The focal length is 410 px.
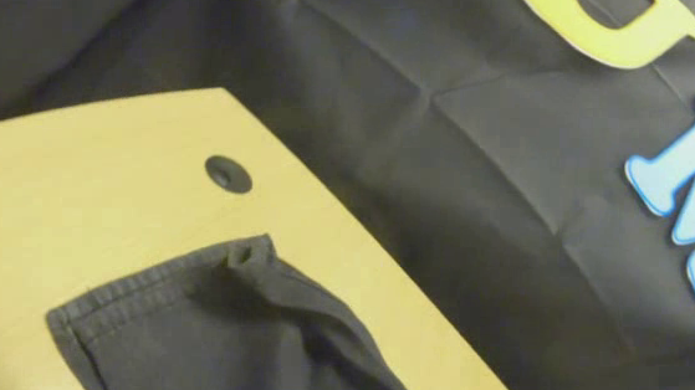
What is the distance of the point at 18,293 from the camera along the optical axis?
0.187 m

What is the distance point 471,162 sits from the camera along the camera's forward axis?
0.691 metres

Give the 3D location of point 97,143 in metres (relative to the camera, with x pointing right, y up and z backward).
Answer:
(-0.246, 0.070, -0.343)

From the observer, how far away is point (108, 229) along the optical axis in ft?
0.926

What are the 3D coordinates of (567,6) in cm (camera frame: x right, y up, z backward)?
(41.0, 41.6, -57.8)

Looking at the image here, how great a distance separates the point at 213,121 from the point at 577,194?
61.3 cm

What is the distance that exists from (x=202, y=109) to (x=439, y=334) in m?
0.494

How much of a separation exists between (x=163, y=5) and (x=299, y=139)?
0.647 metres

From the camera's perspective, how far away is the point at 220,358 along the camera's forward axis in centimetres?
25.3

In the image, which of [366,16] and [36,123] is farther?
[366,16]

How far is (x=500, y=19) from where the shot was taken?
2.103 ft

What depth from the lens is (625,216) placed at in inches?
23.86

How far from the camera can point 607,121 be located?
60.4cm

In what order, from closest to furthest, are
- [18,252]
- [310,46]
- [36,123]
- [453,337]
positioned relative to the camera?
[18,252] → [36,123] → [453,337] → [310,46]

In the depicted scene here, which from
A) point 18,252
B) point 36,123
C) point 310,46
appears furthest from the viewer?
point 310,46

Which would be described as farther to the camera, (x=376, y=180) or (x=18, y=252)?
(x=376, y=180)

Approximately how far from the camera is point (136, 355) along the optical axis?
0.695 ft

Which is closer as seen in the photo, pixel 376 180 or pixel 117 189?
pixel 117 189

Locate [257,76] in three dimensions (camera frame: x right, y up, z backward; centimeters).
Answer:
(-18.9, 30.6, -83.8)

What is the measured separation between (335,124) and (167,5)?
26.41 inches

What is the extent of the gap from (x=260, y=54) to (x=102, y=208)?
2.143 feet

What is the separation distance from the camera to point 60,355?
18.0cm

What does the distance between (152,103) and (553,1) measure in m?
0.700
